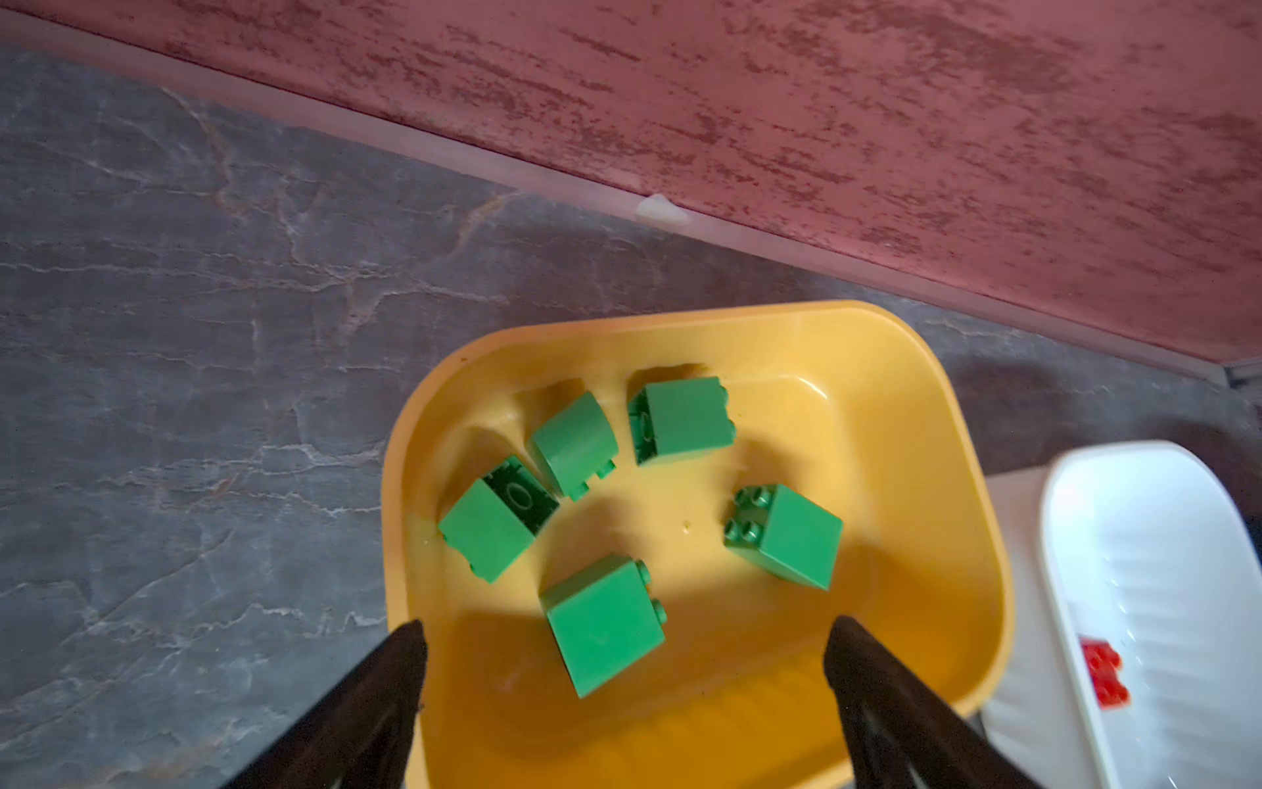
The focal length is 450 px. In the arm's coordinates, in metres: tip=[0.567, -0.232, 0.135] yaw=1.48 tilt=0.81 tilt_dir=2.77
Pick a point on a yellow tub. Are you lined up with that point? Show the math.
Yellow tub: pixel (908, 437)
Spot straight below the gripper: (561, 602)
Offset right in the picture ≈ 0.175 m
Offset up in the picture ≈ 0.066 m
Picture right, in the arm's axes = (cos(yaw), sin(yaw)) = (cos(1.48), sin(1.48)) = (0.091, 0.996)
Picture up, in the arm's axes = (-sin(yaw), cos(yaw)) = (-0.996, 0.091)
Move = offset right · picture right + offset up · picture up = 0.175 · (0.091, 0.996) + 0.066 · (-0.996, 0.091) = (-0.050, 0.180) m
New position = tip + move = (0.567, -0.232) + (-0.050, 0.180) = (0.517, -0.052) m
Distance to move = √((-0.050)² + 0.180²) = 0.187 m
Lined up (within 0.02 m)? 0.187 ≥ 0.02, so no
